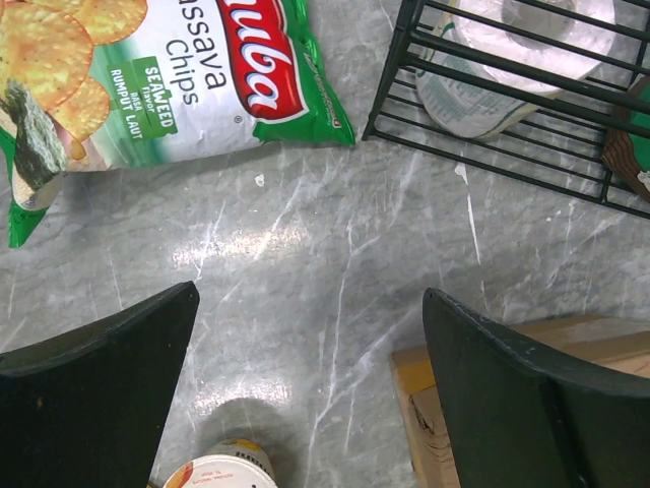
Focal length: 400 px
If a waterline drawn on the image rose steadily from its bottom edge, which of the green packet at pixel (149, 83) or the Chobani yogurt cup at pixel (236, 463) would it reach last? Answer in JSON.

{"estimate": "the green packet"}

Trimming the image upward from its lower edge, which of the green packet at pixel (149, 83) or the Chobani yogurt cup at pixel (236, 463) is the first to be trimmed off? Answer in JSON.

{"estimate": "the Chobani yogurt cup"}

Sorting detections by x descending, would the green packet at pixel (149, 83) come before or after an object sitting exactly at the image centre? Answer in JSON.

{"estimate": "after"}

In the camera view, is neither 'the gripper is left of the Chobani yogurt cup at pixel (236, 463)' nor 'the Chobani yogurt cup at pixel (236, 463) is right of the gripper' false? Answer in JSON.

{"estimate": "no"}

